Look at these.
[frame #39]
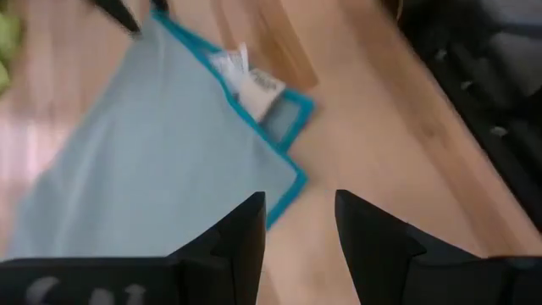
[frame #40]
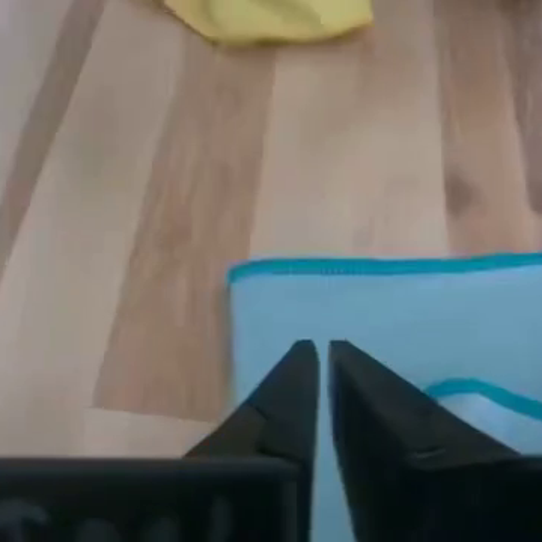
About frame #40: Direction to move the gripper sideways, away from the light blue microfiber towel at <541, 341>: left.
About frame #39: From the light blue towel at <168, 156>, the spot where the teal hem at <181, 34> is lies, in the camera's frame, 0 centimeters to the right, 11 centimeters up and 3 centimeters forward.
